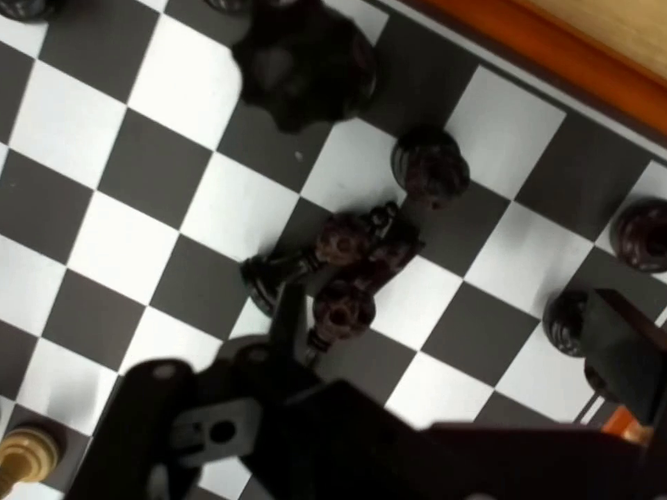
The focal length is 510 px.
Input: Estimate how far from the lens the point at [79, 180] is. Roughly is fine.
Output: 22 cm
Input: How far is the chessboard at [526, 261] away from the point at [102, 19]? Roughly is fine.
Output: 20 cm
Input: Please report the distance between the lens and the point at [244, 256]. Roughly is fine.
Output: 23 cm
Input: Between the point at [636, 125] and the point at [21, 399], how far is it? Roughly is fine.
Output: 30 cm
Input: So how far away from us is the chessboard at [526, 261] in this picture? Roughly is fine.
Output: 22 cm
Input: dist the point at [560, 75] to the point at [79, 180]? Roughly is fine.
Output: 20 cm
